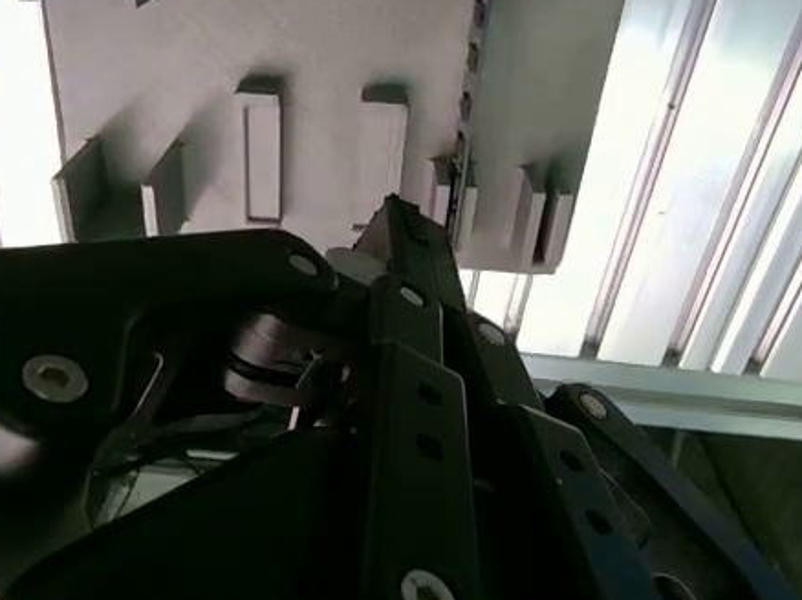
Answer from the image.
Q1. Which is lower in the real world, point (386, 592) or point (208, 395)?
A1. point (208, 395)

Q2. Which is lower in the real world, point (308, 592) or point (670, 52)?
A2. point (670, 52)

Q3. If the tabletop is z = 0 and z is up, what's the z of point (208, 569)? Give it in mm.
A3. 233 millimetres

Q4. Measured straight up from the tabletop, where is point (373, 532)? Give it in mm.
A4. 228 millimetres

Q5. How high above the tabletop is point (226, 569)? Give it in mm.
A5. 232 millimetres

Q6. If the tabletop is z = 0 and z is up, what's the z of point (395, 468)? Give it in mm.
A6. 218 millimetres

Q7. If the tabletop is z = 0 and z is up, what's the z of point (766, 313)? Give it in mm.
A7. 0 millimetres

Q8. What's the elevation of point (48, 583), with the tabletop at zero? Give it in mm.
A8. 238 millimetres

